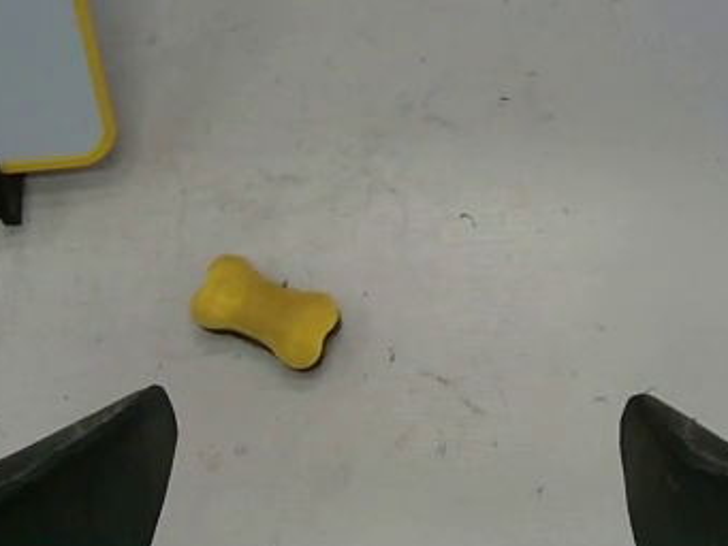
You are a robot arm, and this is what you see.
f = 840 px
Is the spot at pixel (690, 280) less than 200 millimetres from the camera? True or false? -> false
How far is the spot at pixel (141, 442) from me, looking through this camera? Reply in plain English. -> Depth: 137 millimetres.
Between the spot at pixel (690, 502) and the spot at pixel (24, 233), how far is it? Reply in plain English. -> The distance is about 432 millimetres.
Is the spot at pixel (391, 350) set back farther from the camera than the spot at pixel (690, 502)? True or false? -> true
The spot at pixel (24, 233) or the spot at pixel (415, 517): which one is nearer the camera? Reply in plain English. -> It looks like the spot at pixel (415, 517) is nearer.
How far is the spot at pixel (673, 126) from me, looking through this camera? Reply in plain English. -> It's 453 millimetres away.
Distance of the spot at pixel (141, 442) relative to the spot at pixel (415, 517)? Reply in plain English. -> About 287 millimetres.
